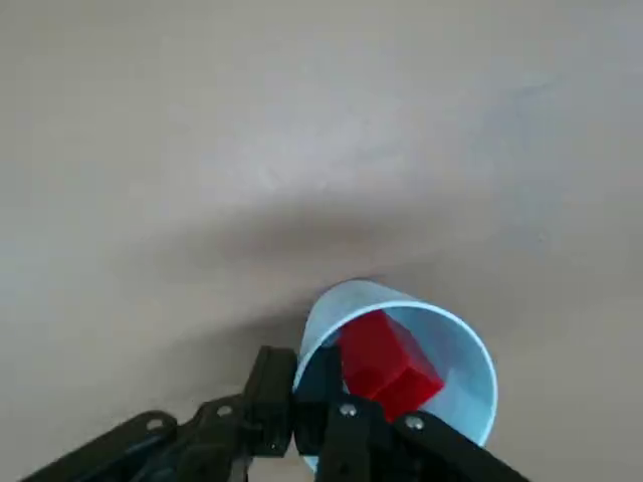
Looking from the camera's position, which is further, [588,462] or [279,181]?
[588,462]

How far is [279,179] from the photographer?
8.54 inches

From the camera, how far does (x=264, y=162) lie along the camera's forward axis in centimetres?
21.5

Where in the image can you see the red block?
(389, 365)

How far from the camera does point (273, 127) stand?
213mm

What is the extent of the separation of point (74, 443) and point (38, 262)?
0.113 metres

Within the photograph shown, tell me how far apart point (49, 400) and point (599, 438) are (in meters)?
0.340

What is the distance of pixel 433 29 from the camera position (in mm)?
208

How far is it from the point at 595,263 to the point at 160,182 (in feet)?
0.840

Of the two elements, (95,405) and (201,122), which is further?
(95,405)

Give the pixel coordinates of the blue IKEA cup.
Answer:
(449,346)

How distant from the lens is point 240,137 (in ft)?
0.699

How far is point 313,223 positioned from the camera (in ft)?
0.724

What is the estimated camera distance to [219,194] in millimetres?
217

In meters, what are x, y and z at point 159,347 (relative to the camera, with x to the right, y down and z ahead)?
(-0.098, 0.061, 0.229)

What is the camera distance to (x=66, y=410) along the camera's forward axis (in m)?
0.233

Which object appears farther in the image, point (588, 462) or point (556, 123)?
point (588, 462)

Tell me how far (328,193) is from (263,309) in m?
0.077

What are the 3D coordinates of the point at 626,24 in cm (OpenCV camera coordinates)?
(16.4, -12.0, 21.0)
